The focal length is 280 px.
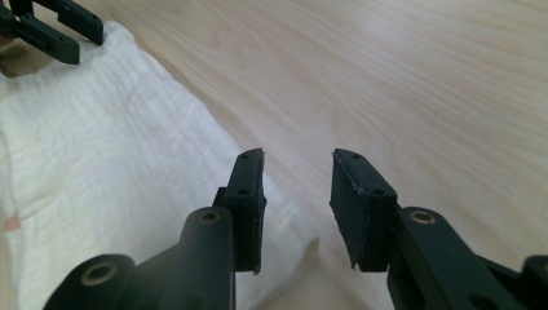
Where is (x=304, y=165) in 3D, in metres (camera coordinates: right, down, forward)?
(0.017, 0.006, 0.154)

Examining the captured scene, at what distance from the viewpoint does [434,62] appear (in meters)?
0.177

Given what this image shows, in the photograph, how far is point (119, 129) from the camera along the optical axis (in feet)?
0.643

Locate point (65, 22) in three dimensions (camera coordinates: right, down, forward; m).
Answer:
(-0.184, -0.117, 0.247)

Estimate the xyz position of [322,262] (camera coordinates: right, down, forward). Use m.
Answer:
(0.022, 0.049, 0.126)

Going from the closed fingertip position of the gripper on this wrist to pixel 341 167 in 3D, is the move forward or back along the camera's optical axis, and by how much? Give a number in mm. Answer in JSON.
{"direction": "back", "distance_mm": 20}

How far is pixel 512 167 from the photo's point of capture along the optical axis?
133 mm

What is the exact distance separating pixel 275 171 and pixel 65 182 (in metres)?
0.139

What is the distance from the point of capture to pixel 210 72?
0.697 feet

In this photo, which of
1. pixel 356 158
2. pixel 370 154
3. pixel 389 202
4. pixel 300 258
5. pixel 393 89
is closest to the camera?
pixel 389 202

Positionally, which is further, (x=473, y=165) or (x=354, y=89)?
(x=354, y=89)

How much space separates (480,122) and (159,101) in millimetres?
200

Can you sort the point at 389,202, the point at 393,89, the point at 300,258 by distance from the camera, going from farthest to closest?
the point at 393,89
the point at 300,258
the point at 389,202

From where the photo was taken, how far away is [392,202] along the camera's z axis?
0.237ft

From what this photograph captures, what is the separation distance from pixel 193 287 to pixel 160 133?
0.504 ft

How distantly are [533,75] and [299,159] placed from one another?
5.56 inches

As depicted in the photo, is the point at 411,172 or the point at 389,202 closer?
the point at 389,202

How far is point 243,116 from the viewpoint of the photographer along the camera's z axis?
0.182m

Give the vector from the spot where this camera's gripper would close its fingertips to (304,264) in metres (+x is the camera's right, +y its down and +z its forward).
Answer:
(0.005, 0.043, 0.015)

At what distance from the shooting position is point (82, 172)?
0.183 metres

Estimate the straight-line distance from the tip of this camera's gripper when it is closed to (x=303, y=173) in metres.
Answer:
0.040

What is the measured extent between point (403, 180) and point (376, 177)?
2.68 inches

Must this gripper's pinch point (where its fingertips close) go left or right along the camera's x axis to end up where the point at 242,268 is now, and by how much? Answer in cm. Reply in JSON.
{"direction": "left", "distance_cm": 1.7}

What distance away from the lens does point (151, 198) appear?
161 mm

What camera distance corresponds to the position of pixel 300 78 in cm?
19.1

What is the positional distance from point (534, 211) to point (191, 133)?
0.179 m

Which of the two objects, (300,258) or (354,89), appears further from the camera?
(354,89)
